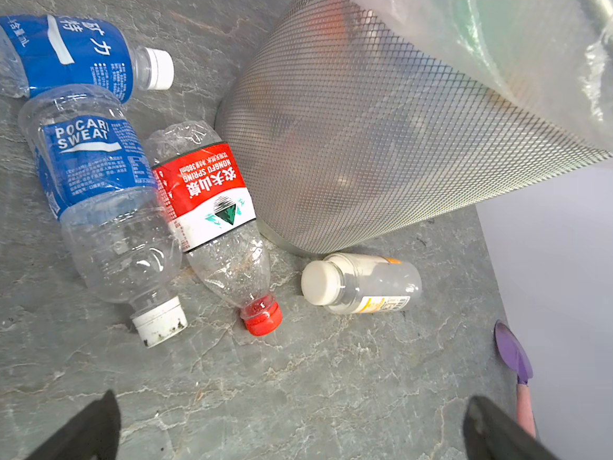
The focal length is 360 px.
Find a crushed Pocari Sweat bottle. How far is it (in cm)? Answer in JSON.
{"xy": [94, 172], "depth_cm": 21.5}
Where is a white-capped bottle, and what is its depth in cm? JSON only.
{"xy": [357, 284], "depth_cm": 34.5}
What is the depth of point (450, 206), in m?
0.278
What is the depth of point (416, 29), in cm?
17.7
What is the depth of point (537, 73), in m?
0.157
